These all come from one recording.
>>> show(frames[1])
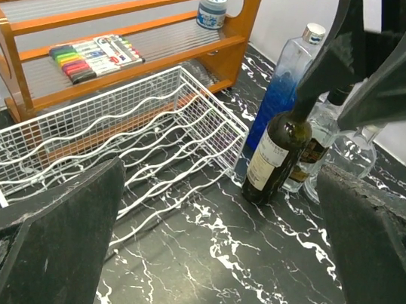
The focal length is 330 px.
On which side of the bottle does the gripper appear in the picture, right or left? left
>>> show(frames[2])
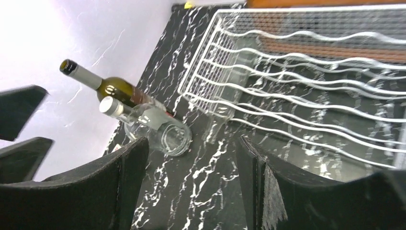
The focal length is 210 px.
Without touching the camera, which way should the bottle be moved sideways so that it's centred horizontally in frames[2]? right
